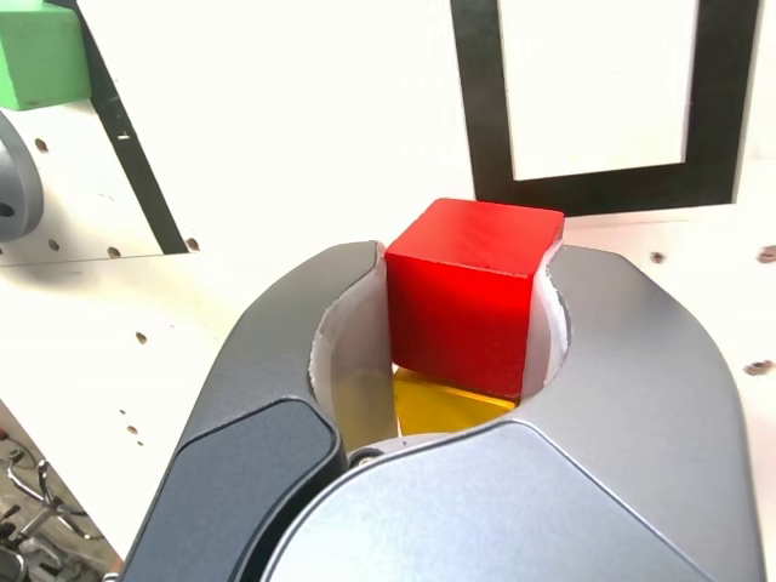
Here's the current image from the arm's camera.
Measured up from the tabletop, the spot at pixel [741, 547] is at 165 millimeters.
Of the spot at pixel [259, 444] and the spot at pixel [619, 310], the spot at pixel [259, 444] is higher.
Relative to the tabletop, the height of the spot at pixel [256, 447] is 163 millimeters.
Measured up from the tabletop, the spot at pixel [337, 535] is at 174 millimeters.
